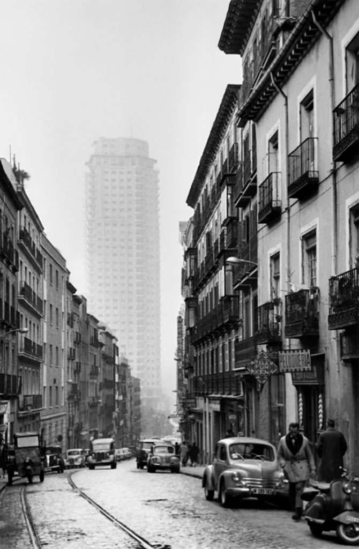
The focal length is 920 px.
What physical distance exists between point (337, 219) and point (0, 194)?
31817 millimetres

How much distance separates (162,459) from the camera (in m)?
38.9

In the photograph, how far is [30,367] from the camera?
62.0 meters

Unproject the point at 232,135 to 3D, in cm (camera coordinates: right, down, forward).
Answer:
(263, -682, 4531)

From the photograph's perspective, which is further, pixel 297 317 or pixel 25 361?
pixel 25 361

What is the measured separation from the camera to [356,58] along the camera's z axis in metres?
21.2

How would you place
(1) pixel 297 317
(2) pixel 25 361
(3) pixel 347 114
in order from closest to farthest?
(3) pixel 347 114 → (1) pixel 297 317 → (2) pixel 25 361

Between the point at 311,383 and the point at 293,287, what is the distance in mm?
2749

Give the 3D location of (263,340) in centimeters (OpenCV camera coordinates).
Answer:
(261, 205, 2845)

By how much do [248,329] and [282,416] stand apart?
8950 millimetres

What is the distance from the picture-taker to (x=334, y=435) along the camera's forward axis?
17969 millimetres

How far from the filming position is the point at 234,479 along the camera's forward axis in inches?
746

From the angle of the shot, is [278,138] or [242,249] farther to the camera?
[242,249]

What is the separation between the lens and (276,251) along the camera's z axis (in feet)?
94.1

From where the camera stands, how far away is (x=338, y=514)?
43.9 feet

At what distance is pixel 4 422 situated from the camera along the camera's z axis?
166ft

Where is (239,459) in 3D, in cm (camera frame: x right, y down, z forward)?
(130, 403, 2003)

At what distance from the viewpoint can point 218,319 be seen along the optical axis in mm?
48562

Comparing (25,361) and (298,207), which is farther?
(25,361)

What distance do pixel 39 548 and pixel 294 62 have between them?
661 inches

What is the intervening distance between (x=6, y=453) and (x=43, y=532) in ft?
78.1

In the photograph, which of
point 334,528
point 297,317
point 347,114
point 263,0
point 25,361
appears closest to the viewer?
point 334,528

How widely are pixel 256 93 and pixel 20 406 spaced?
3217 centimetres
